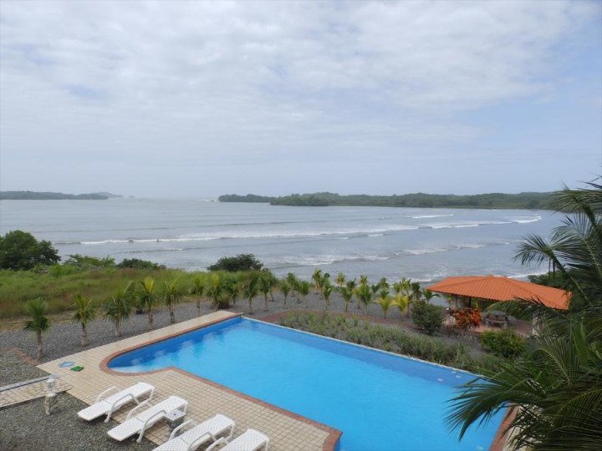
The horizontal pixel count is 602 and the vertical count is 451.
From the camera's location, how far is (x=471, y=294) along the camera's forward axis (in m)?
12.7

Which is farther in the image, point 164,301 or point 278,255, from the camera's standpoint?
point 278,255

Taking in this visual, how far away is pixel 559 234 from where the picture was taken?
616cm

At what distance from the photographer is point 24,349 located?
10234 mm

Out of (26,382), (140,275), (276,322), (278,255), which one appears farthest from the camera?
(278,255)

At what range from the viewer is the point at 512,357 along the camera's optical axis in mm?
9703

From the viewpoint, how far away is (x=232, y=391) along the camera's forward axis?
8141 millimetres

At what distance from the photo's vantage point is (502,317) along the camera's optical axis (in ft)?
42.2

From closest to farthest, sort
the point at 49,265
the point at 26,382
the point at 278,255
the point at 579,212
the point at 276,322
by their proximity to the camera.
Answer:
the point at 579,212, the point at 26,382, the point at 276,322, the point at 49,265, the point at 278,255

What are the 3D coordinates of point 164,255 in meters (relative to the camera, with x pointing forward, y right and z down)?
(38.00, -13.90, 3.10)

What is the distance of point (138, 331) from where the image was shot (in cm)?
1216

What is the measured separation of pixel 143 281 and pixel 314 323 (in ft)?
19.9

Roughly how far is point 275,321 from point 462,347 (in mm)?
6414

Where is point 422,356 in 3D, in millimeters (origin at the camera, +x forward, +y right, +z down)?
(10359, 3373, 3628)

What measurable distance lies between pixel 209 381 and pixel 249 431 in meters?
2.76

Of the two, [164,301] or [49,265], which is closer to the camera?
[164,301]

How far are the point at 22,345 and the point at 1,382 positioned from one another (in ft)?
8.84

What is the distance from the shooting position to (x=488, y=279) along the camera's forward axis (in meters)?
13.2

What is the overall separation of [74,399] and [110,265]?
2039 centimetres

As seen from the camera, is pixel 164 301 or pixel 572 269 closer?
pixel 572 269

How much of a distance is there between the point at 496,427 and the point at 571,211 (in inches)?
187

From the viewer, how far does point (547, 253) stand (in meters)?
6.08

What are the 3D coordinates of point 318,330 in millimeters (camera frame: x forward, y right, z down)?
(12562, 576, 3528)
